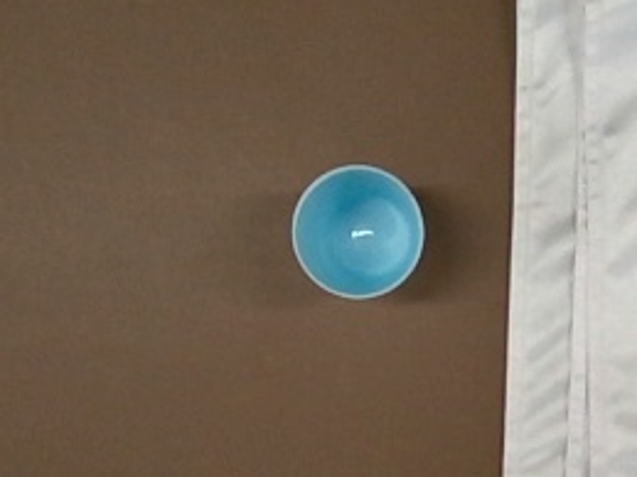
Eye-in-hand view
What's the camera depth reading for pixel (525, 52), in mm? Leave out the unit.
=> 627
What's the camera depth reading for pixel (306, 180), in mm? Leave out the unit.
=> 649
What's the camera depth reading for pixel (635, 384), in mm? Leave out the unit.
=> 606
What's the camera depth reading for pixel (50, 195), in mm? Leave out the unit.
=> 674
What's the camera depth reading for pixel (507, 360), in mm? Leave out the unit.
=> 622
